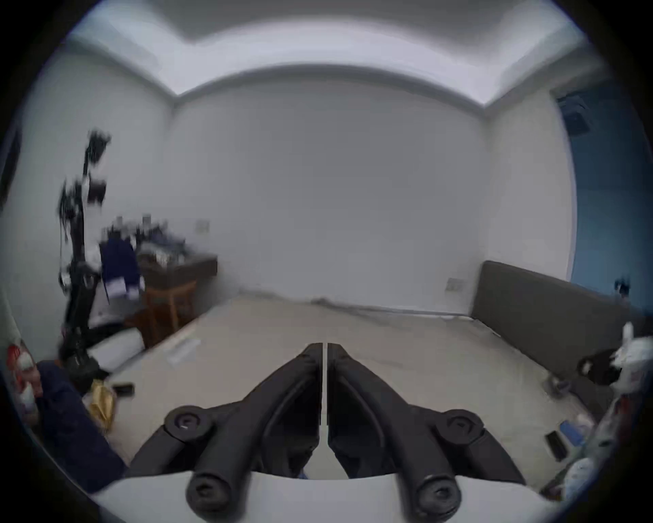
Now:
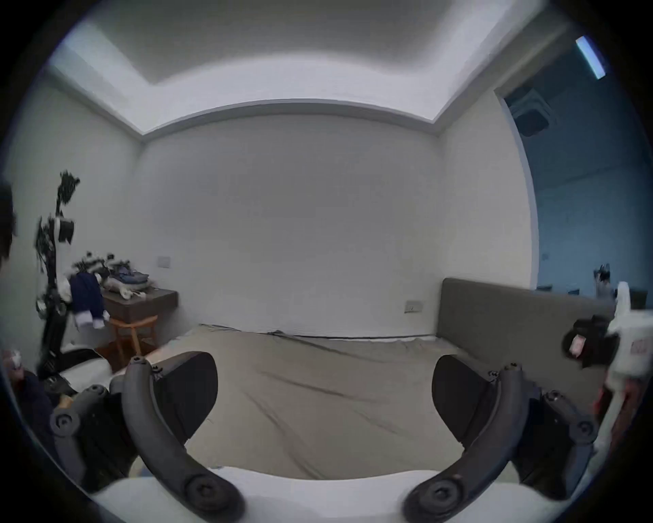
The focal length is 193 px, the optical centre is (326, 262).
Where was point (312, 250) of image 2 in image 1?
[363, 219]
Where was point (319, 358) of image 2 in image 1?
[367, 328]
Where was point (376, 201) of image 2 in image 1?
[427, 176]
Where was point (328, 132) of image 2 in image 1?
[380, 103]
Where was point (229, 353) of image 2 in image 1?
[277, 320]
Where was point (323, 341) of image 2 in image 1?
[367, 311]
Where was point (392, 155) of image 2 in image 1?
[443, 132]
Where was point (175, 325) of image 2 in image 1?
[214, 291]
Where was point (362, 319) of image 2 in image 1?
[406, 293]
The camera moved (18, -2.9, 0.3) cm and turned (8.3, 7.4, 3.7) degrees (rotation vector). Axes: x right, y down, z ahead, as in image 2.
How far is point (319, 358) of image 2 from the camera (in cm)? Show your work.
In image 1: (367, 328)
Lens distortion: too large to triangulate
Depth by eye ~ 107.2 cm
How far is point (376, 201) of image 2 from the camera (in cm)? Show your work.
In image 1: (427, 176)
Lens distortion: too large to triangulate
Depth by eye ~ 144.5 cm
